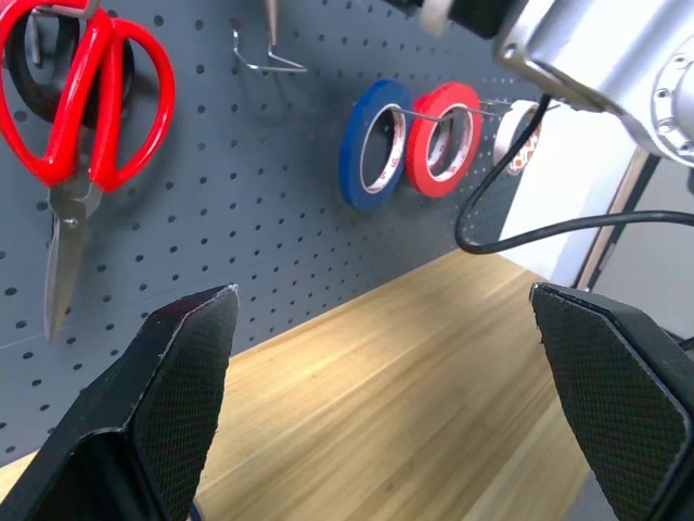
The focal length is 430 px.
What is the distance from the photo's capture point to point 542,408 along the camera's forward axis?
1.405ft

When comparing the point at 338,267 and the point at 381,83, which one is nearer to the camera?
the point at 381,83

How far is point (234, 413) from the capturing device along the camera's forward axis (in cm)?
36.4

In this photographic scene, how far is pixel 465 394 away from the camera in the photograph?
0.427 m

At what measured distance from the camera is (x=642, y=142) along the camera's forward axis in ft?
0.565

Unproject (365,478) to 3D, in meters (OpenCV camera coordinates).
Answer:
(0.018, 0.172, 0.336)

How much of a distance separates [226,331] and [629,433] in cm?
7.9

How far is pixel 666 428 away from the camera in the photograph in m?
0.061

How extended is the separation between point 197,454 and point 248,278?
0.333m

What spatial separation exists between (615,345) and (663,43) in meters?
0.139

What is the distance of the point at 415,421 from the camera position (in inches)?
15.35

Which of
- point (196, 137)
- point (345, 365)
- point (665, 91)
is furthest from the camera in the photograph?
point (345, 365)

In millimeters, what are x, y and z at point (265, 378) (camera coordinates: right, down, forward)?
(-72, 109, 398)

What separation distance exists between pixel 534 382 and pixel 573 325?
421 mm

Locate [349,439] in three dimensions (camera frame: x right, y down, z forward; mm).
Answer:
(6, 152, 363)

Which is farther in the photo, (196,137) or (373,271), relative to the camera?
(373,271)

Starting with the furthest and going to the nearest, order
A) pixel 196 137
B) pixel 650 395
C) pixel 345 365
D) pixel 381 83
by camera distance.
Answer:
pixel 345 365 > pixel 381 83 > pixel 196 137 > pixel 650 395

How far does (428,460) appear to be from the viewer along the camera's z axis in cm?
35.9

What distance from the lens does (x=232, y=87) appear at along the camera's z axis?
288 millimetres

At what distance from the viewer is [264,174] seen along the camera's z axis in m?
0.343

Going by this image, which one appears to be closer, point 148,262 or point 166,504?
point 166,504

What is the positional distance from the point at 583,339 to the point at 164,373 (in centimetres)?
7.7

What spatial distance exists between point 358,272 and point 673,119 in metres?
0.400
